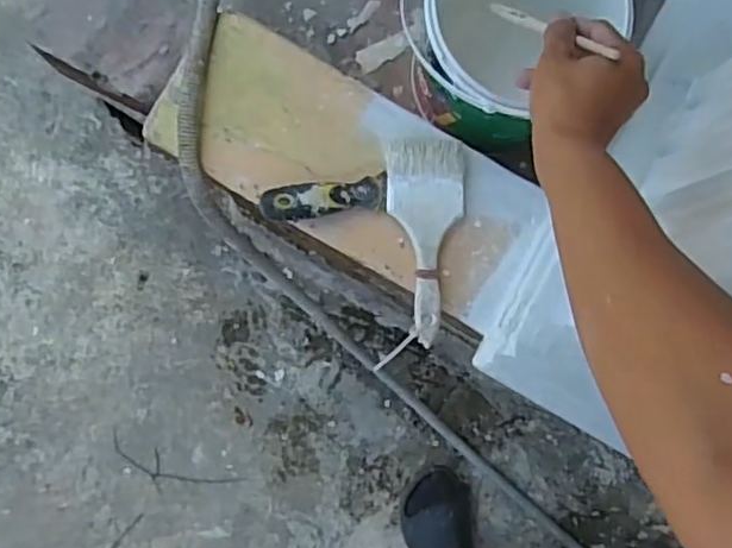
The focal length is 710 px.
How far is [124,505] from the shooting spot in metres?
1.136

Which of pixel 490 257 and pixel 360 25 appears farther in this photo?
pixel 360 25

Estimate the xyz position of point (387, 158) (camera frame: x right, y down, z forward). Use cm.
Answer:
(2.6, -10.8, 68.0)

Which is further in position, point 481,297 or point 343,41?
point 343,41

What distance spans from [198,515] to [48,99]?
69.6 cm

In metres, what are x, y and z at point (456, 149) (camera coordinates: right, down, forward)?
(0.093, -0.120, 0.684)

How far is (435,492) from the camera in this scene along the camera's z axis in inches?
43.88

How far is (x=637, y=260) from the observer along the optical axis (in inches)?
14.31

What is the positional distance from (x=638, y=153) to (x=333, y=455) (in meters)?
0.705

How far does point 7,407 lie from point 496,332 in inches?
32.62

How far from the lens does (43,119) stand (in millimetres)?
1189

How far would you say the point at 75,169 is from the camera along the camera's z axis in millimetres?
1177

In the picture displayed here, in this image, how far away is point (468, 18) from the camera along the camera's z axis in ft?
2.331

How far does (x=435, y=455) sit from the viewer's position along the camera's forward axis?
45.59 inches

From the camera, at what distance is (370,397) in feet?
3.790

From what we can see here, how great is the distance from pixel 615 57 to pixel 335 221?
0.313 meters

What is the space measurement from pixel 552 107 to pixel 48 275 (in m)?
0.929

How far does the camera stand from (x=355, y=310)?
3.833ft

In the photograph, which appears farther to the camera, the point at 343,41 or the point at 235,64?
the point at 343,41

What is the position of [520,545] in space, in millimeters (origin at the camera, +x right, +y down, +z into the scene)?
(269, 462, 1157)

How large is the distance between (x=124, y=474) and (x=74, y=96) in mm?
598
